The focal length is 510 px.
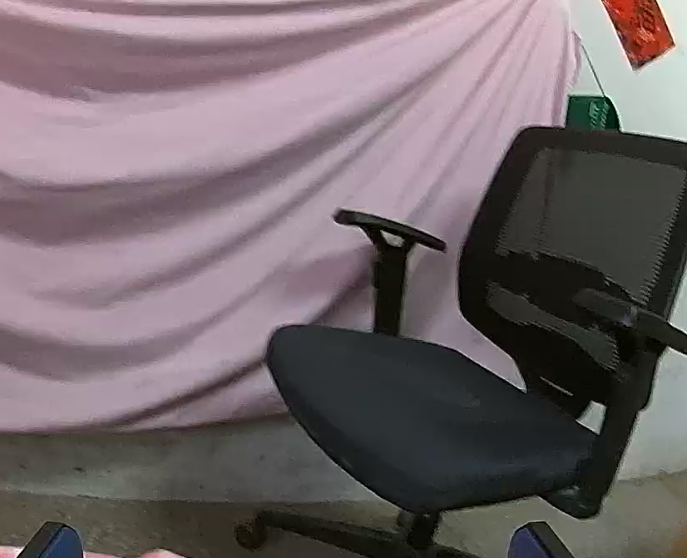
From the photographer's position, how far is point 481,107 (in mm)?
1051

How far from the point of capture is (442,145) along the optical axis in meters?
1.03

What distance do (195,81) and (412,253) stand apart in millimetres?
539

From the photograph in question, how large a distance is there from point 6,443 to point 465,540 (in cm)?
111.3

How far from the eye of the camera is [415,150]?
1029mm

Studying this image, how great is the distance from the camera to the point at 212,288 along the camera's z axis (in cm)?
92.6

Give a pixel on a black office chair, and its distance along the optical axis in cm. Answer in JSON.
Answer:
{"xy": [471, 387], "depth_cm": 72.8}

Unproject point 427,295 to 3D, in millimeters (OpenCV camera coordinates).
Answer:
(177, 32, 1077)

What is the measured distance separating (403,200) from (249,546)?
2.556ft

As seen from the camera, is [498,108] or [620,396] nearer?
[620,396]

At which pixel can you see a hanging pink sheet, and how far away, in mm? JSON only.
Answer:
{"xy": [80, 196], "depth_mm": 796}

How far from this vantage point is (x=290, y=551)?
37.41 inches

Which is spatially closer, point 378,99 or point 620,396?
point 620,396

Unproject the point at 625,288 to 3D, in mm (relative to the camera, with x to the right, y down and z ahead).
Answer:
(418, -5, 677)

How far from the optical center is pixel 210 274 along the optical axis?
3.031 feet

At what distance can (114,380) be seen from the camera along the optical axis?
863mm

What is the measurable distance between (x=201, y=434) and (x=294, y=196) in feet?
1.76

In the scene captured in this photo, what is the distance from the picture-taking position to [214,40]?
0.85m

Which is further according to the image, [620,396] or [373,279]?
[373,279]
